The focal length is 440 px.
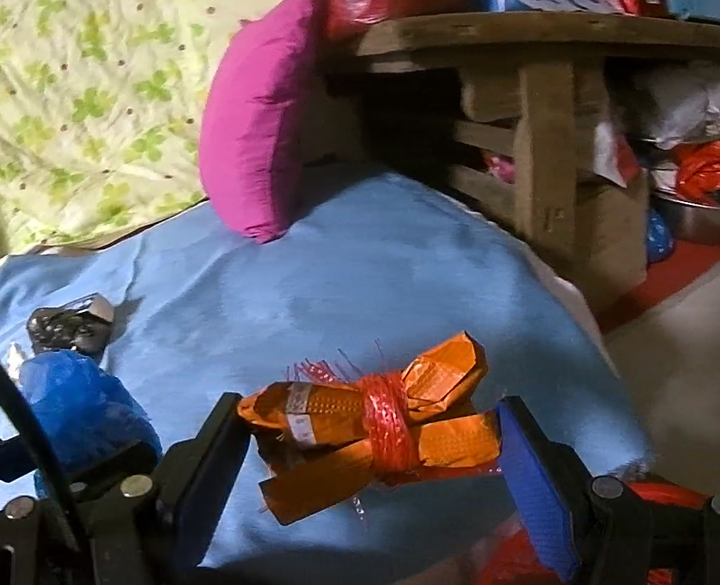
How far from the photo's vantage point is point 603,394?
286mm

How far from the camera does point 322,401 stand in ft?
0.361

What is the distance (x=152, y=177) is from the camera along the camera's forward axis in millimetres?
964

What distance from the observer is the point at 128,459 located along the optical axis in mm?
150

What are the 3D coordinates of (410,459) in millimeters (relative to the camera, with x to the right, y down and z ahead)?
(13, 42, 104)

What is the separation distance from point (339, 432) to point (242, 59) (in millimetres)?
615

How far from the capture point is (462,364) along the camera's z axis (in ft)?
0.371

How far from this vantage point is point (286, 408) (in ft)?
0.351

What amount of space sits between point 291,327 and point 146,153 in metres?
0.833

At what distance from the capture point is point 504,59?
1.636 ft

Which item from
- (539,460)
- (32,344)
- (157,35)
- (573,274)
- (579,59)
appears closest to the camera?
(539,460)

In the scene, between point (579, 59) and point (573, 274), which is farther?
point (573, 274)

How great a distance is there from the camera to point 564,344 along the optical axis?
307mm

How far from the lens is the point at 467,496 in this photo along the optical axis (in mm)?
265

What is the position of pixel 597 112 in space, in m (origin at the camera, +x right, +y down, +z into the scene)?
(0.418, -0.315, 0.639)

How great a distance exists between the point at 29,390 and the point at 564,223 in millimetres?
717

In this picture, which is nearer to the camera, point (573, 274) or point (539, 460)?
point (539, 460)

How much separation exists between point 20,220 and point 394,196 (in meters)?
1.092

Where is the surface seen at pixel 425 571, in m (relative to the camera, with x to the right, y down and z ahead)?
(0.045, 0.195, 0.258)

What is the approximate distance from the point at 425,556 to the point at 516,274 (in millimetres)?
247

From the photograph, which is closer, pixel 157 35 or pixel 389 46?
pixel 389 46

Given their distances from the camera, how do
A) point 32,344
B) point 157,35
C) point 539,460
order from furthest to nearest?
1. point 157,35
2. point 32,344
3. point 539,460

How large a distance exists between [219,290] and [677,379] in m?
0.844
